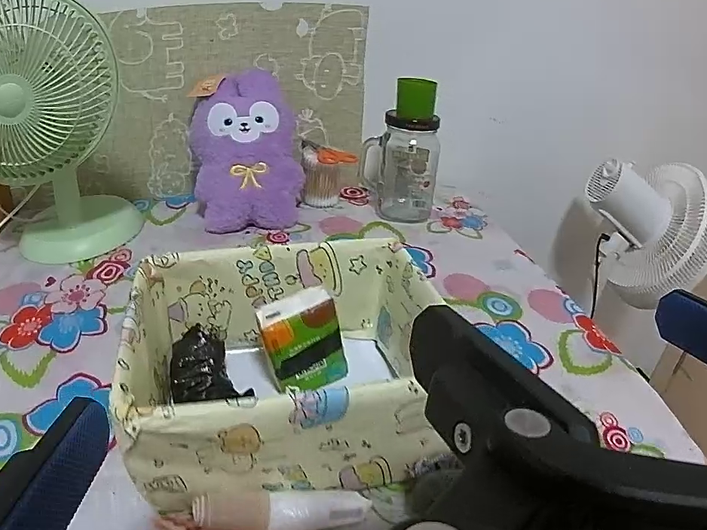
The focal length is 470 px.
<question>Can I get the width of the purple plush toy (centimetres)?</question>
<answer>12.5</answer>
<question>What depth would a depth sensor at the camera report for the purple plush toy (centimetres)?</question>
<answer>56.3</answer>
